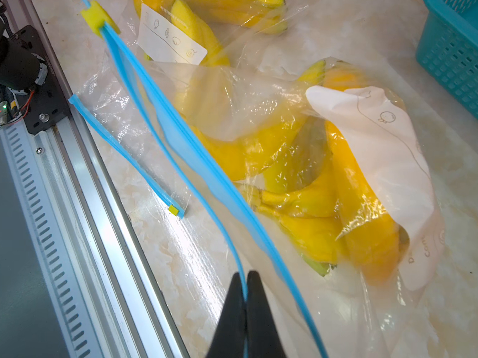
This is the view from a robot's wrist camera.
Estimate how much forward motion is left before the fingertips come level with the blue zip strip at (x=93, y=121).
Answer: 11.2 in.
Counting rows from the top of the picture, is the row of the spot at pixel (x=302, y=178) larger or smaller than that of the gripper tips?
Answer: Smaller.
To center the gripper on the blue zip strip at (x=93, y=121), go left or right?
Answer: Left.
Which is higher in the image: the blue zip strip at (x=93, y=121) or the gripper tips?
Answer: The blue zip strip at (x=93, y=121).
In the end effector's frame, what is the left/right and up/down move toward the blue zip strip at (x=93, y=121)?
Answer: 9.3 in to the left and 1.5 in down.
